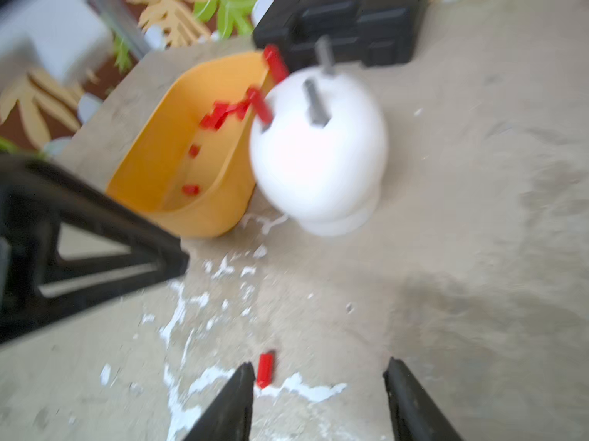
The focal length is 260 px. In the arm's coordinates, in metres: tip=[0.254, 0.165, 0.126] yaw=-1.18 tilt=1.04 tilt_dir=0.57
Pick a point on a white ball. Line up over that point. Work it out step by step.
White ball: pixel (319, 167)
Where the gripper would land: (367, 390)
Gap right in the picture ≈ -0.007 m
Gap up in the picture ≈ 0.121 m
Picture right, in the arm's axes = (cos(yaw), sin(yaw)) = (cos(-1.18), sin(-1.18)) = (0.381, -0.925)
Picture up, in the arm's axes = (-sin(yaw), cos(yaw)) = (0.925, 0.381)
Move = gap right × picture right + gap up × picture up = -0.007 × (0.381, -0.925) + 0.121 × (0.925, 0.381) = (0.109, 0.053) m
Target = tip + move = (0.254, 0.165) + (0.109, 0.053) = (0.363, 0.218) m
Length of the move = √(0.109² + 0.053²) = 0.121 m
Lined up to begin with (within 0.02 m)? 0.121 ≥ 0.02, so no
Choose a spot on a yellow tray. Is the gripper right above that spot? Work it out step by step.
Yellow tray: pixel (157, 167)
Where the gripper would land: (367, 390)
Gap right in the picture ≈ -0.254 m
Gap up in the picture ≈ 0.243 m
Picture right, in the arm's axes = (cos(yaw), sin(yaw)) = (cos(-1.18), sin(-1.18)) = (0.381, -0.925)
Picture up, in the arm's axes = (-sin(yaw), cos(yaw)) = (0.925, 0.381)
Move = gap right × picture right + gap up × picture up = -0.254 × (0.381, -0.925) + 0.243 × (0.925, 0.381) = (0.128, 0.328) m
Target = tip + move = (0.254, 0.165) + (0.128, 0.328) = (0.382, 0.493) m
Length of the move = √(0.128² + 0.328²) = 0.352 m
Lined up (within 0.02 m)? 0.352 ≥ 0.02, so no
